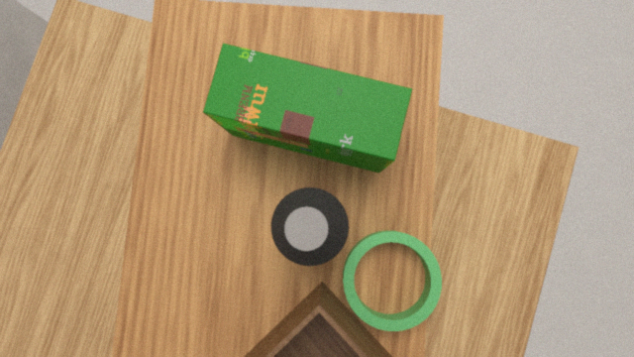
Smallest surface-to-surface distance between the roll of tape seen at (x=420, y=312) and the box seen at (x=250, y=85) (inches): 2.4 inches
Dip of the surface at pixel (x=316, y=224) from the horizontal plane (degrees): 0°
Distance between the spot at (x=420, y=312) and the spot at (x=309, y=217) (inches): 7.4 inches
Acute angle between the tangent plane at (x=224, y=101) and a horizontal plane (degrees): 0°
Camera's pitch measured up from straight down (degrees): 5°
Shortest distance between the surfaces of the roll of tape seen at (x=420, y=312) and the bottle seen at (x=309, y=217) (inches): 0.6 inches
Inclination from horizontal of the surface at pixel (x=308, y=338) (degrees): 0°
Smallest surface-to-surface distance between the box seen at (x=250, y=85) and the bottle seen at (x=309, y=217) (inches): 1.5 inches
